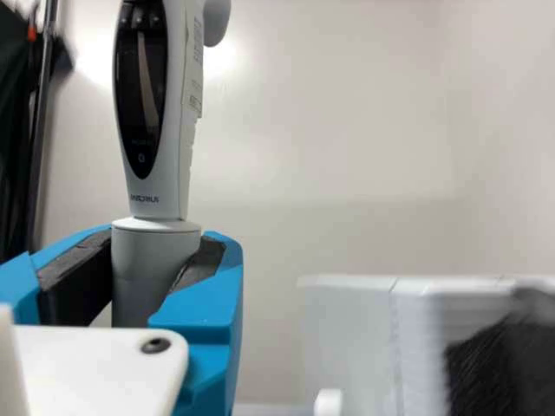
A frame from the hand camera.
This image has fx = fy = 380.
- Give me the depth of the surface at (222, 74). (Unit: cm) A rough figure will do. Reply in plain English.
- I'd estimate 69 cm.
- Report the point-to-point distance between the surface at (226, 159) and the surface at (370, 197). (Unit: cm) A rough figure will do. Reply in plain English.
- Estimated: 25 cm.
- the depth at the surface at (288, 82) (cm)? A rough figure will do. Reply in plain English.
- 66 cm or so.
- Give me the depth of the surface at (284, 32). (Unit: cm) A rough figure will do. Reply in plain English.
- 68 cm.
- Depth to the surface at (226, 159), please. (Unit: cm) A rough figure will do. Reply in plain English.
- I'd estimate 66 cm.
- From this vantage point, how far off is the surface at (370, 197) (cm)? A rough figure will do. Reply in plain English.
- Roughly 60 cm from the viewpoint.
